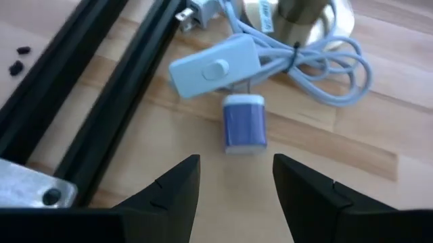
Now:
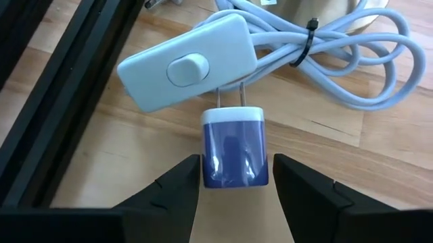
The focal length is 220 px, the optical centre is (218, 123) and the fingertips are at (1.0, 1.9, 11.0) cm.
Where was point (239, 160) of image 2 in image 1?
[247, 129]
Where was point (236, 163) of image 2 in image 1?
[245, 131]
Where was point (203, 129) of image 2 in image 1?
[223, 111]
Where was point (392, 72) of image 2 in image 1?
[352, 79]
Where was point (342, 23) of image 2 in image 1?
[317, 44]
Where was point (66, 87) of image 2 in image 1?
[129, 81]
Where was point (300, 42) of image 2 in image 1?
[288, 56]
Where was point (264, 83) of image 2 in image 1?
[264, 85]
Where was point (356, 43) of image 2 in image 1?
[326, 58]
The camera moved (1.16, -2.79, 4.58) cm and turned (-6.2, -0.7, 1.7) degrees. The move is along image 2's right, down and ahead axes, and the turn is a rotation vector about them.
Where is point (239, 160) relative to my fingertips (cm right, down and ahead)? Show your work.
Same point in image 1: (247, 129)
Lens distortion: small
Without the rotation = (247, 129) rotated by (6.2, 0.7, -1.7) degrees = (250, 104)
Disparity in y = 104 - 160 = -56 px
Pixels from centre = 104 - 123 = -19 px
Depth = (focal length * move down - pixels from centre * move ahead) / disparity = (220 * (-2.79) - (-19) * 4.58) / (-56) = (-613.8 - (-87.02)) / (-56) = -526.78 / (-56) = 9.4 cm
Right of the camera = (x - centre x) * depth / focal length = (239 - 218) * 9.4 / 220 = 0.9 cm
Down from the camera = (y - centre y) * depth / focal length = (160 - 123) * 9.4 / 220 = 1.6 cm
Offset = (right, down, depth) - fingertips = (0.9, 1.6, 9.4) - (1.0, 1.9, 11.0) = (-0.1, -0.3, -1.6) cm
Between the fingers? yes
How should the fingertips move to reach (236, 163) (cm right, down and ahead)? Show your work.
Same point in image 1: (245, 131)
Lens distortion: small
Without the rotation = (245, 131) rotated by (6.2, 0.7, -1.7) degrees = (248, 106)
Disparity in y = 106 - 163 = -57 px
Pixels from centre = 106 - 123 = -17 px
Depth = (focal length * move down - pixels from centre * move ahead) / disparity = (220 * (-2.79) - (-17) * 4.58) / (-57) = (-613.8 - (-77.86)) / (-57) = -535.94 / (-57) = 9.4 cm
Right of the camera = (x - centre x) * depth / focal length = (236 - 218) * 9.4 / 220 = 0.8 cm
Down from the camera = (y - centre y) * depth / focal length = (163 - 123) * 9.4 / 220 = 1.7 cm
Offset = (right, down, depth) - fingertips = (0.8, 1.7, 9.4) - (1.0, 1.9, 11.0) = (-0.2, -0.2, -1.6) cm
Between the fingers? yes
